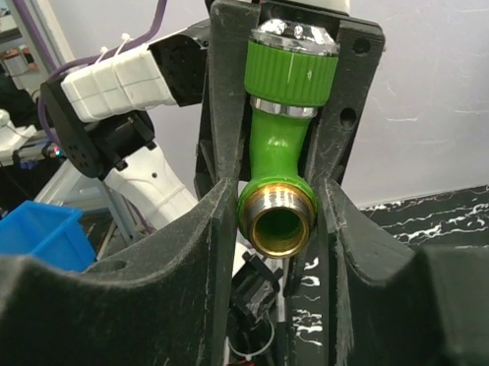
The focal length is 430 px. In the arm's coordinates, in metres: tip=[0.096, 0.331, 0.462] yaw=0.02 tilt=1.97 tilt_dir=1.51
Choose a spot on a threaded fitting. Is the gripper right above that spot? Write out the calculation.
Threaded fitting: pixel (278, 217)
Spot straight below the gripper: (277, 188)
Offset right in the image ≈ 0.000 m
Offset up in the image ≈ -0.011 m
Image right, in the arm's axes = (cos(yaw), sin(yaw)) = (cos(0.02), sin(0.02)) = (1.000, 0.020)
Image up, in the arm's axes = (-sin(yaw), cos(yaw)) = (-0.020, 1.000)
Move = offset right * image right + offset up * image up = 0.000 * (1.000, 0.020) + (-0.011) * (-0.020, 1.000) = (0.000, -0.011) m
Target = tip + move = (0.096, 0.331) + (0.000, -0.011) = (0.096, 0.320) m
Distance to move = sqrt(0.000^2 + (-0.011)^2) = 0.011 m
Lined up (within 0.02 m)? 0.011 < 0.02, so yes
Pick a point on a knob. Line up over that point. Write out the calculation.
Knob: pixel (298, 34)
Spot straight below the gripper: (277, 188)
Offset right in the image ≈ 0.016 m
Offset up in the image ≈ 0.039 m
Image right, in the arm's axes = (cos(yaw), sin(yaw)) = (cos(0.02), sin(0.02)) = (1.000, 0.020)
Image up, in the arm's axes = (-sin(yaw), cos(yaw)) = (-0.020, 1.000)
Move = offset right * image right + offset up * image up = 0.016 * (1.000, 0.020) + 0.039 * (-0.020, 1.000) = (0.015, 0.039) m
Target = tip + move = (0.096, 0.331) + (0.015, 0.039) = (0.111, 0.370) m
Distance to move = sqrt(0.015^2 + 0.039^2) = 0.042 m
Lined up to begin with (within 0.02 m)? 0.042 >= 0.02, so no
